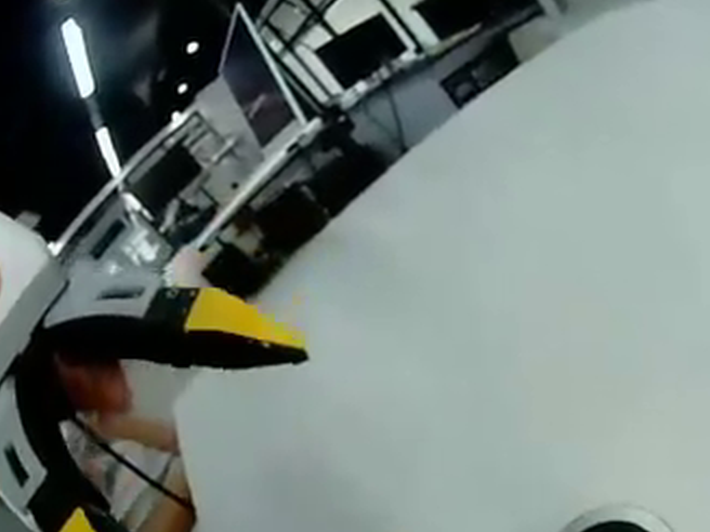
Distance (the surface at x=401, y=42, the surface at x=282, y=433) (m) = 2.69
Distance (the surface at x=100, y=133, the surface at x=275, y=197) (m) = 2.08
Distance (the surface at x=444, y=308, the surface at x=410, y=126) (m) = 2.06
more distant of the surface at x=410, y=126 / the surface at x=282, y=433 = surface at x=410, y=126
